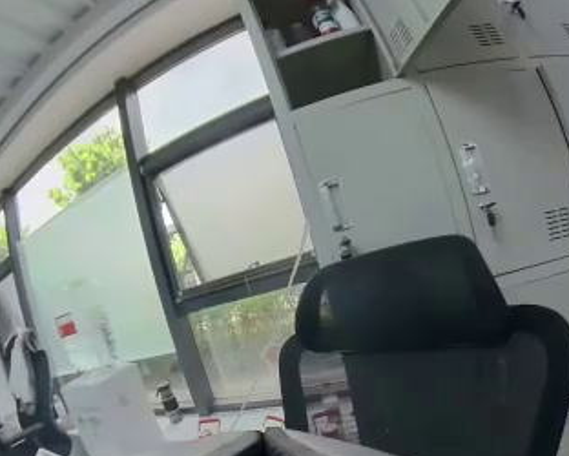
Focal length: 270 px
The direct distance between the chair at (440, 371) and the spot at (230, 208) works out to 53 inches.
In this image, the spot at (95, 145) is behind the spot at (230, 208) by roughly 10 inches.
Depth comparison of the chair at (440, 371) and the spot at (75, 300): the farther is the spot at (75, 300).
Subtracting the depth of the spot at (467, 438) from that of the spot at (172, 48) gives 54 inches.
Of the spot at (442, 416) and the spot at (101, 447), the lower depth value goes to the spot at (442, 416).
distance from the spot at (95, 145) to the spot at (101, 447) is roughly 78 inches
